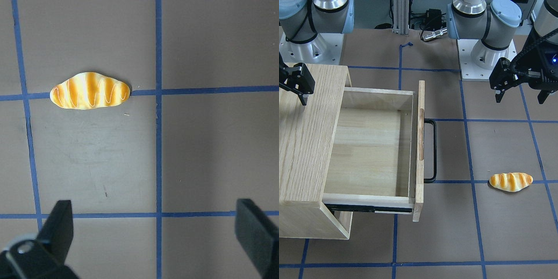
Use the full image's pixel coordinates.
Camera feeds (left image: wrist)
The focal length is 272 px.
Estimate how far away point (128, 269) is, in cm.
56.5
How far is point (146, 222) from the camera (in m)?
0.54
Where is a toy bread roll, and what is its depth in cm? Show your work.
Location: (90, 91)
Opposite edges: (51, 90), (129, 90)
Apparent span = 129 − 51 = 78 px
Real span ≈ 13.2 cm
Distance = focal length × real span ÷ apparent span = 272 × 13.2 ÷ 78 = 46.0 cm
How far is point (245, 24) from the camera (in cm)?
44.4
